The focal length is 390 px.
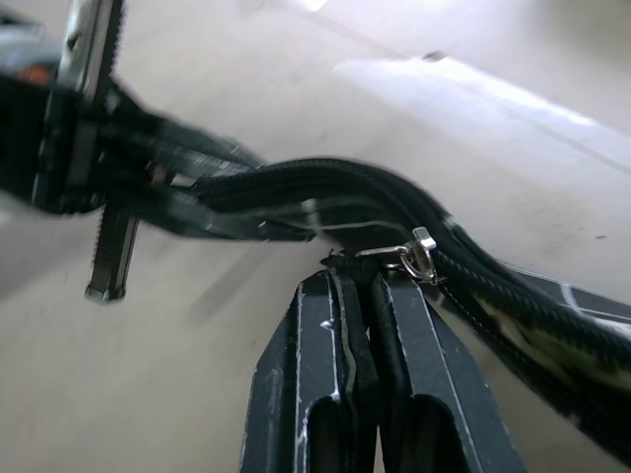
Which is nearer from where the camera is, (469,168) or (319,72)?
(469,168)

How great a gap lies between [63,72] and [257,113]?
145 mm

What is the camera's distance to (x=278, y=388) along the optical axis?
6.0 centimetres

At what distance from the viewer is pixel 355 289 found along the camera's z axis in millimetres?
80

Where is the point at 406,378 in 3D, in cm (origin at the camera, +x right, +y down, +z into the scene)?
(1.5, 2.2, 6.0)

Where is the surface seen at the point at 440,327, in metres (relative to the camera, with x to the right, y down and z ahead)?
(0.023, 0.016, 0.068)

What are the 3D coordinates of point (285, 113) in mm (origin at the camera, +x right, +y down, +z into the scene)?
(-16, -79, 246)

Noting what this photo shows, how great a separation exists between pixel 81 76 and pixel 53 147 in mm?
23

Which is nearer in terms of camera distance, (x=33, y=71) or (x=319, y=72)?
(x=33, y=71)

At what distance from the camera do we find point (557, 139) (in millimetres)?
197

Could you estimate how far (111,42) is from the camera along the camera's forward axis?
0.118 metres

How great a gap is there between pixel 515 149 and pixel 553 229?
50 mm

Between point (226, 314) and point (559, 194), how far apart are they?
16.7 centimetres

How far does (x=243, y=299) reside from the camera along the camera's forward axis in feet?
0.599

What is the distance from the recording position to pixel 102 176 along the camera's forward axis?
13.3 centimetres

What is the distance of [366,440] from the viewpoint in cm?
6.2

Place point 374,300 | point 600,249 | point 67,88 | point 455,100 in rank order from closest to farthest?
point 374,300
point 67,88
point 600,249
point 455,100

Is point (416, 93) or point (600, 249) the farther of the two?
point (416, 93)

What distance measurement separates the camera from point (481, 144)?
0.205 metres

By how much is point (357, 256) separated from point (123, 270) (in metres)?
0.104

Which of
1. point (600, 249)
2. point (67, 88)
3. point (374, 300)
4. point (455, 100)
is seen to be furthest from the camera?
point (455, 100)

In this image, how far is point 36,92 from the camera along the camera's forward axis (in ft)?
0.375

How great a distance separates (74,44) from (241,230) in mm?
74
